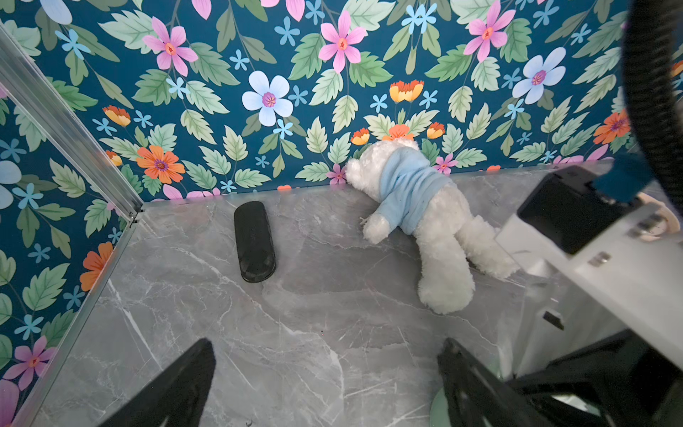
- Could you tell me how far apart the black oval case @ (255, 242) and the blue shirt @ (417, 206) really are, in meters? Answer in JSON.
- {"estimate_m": 0.271}
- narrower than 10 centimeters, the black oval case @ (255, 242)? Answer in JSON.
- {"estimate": true}
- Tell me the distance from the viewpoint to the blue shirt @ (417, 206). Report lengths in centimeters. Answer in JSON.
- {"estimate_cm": 37.0}
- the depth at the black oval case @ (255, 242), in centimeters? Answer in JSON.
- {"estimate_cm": 40.6}
